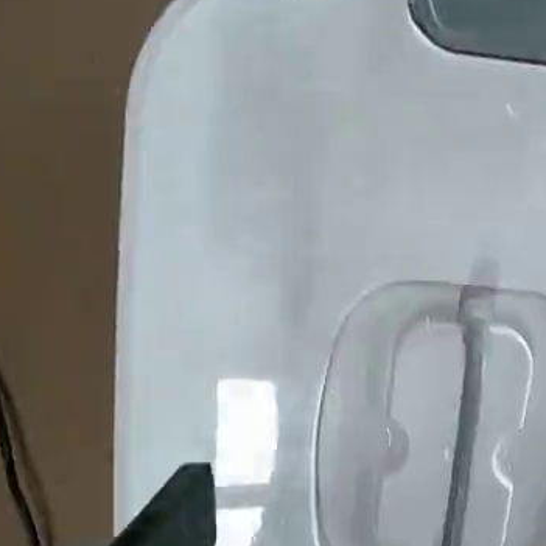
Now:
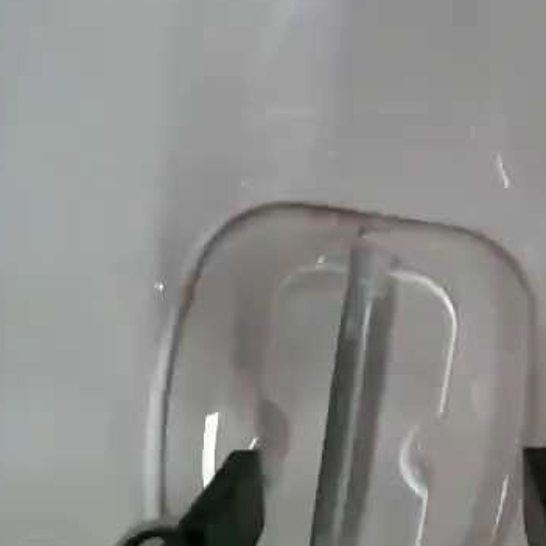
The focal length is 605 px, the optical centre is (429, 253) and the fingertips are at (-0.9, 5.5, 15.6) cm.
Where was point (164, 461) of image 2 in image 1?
[317, 472]
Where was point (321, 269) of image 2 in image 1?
[428, 326]
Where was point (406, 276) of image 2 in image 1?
[498, 329]
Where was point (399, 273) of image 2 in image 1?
[492, 327]
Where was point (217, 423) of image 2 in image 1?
[355, 443]
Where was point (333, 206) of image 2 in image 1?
[440, 281]
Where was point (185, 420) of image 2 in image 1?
[332, 441]
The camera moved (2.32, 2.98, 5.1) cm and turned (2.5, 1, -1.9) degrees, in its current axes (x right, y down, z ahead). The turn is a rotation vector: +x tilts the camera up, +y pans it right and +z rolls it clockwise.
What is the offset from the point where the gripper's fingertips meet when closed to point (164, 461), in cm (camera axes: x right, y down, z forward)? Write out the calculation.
In image 1: (317, 472)
Lens distortion: small
Without the rotation = (317, 472) rotated by (-2.5, -1, 1.9) degrees = (296, 499)
Disparity in x = 296 - 164 = 132 px
Pixels from centre = 296 - 429 = -133 px
Depth = (focal length * move right - pixels from centre * move ahead) / disparity = (605 * 2.32 - (-133) * 5.1) / 132 = (1403.6 - (-678.3)) / 132 = 2081.9 / 132 = 15.8 cm
Right of the camera = (x - centre x) * depth / focal length = (164 - 429) * 15.8 / 605 = -6.9 cm
Down from the camera = (y - centre y) * depth / focal length = (461 - 253) * 15.8 / 605 = 5.4 cm
Offset = (right, down, depth) - fingertips = (-6.9, 5.4, 15.8) - (-0.9, 5.5, 15.6) = (-6.0, -0.1, 0.2) cm
Would the fingertips close on that exact spot? no
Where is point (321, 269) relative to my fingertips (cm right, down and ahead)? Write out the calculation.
In image 1: (428, 326)
Lens distortion: small
Without the rotation = (428, 326) rotated by (-2.5, -1, 1.9) degrees = (415, 353)
Disparity in x = 415 - 321 = 94 px
Pixels from centre = 415 - 429 = -14 px
Depth = (focal length * move right - pixels from centre * move ahead) / disparity = (605 * 2.32 - (-14) * 5.1) / 94 = (1403.6 - (-71.4)) / 94 = 1475 / 94 = 15.7 cm
Right of the camera = (x - centre x) * depth / focal length = (321 - 429) * 15.7 / 605 = -2.8 cm
Down from the camera = (y - centre y) * depth / focal length = (269 - 253) * 15.7 / 605 = 0.4 cm
Offset = (right, down, depth) - fingertips = (-2.8, 0.4, 15.7) - (-0.9, 5.5, 15.6) = (-1.9, -5.1, 0.1) cm
Would the fingertips close on that exact spot? no
